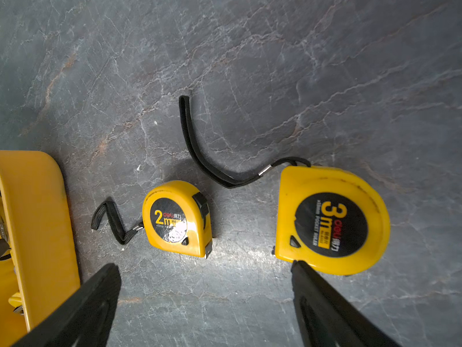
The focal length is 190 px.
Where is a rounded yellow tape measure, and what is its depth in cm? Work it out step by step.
Position in the image: (333, 222)
Edge pixels: (329, 273), (338, 169)
Apparent span = √((338 - 329)² + (273 - 169)²) = 104 px
Actual span ≈ 5.7 cm
Distance from the camera = focal length × actual span / apparent span = 190 × 5.7 / 104 = 10.4 cm
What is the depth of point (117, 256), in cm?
23.0
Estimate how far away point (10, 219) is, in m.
0.19
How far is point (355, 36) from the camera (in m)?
0.12
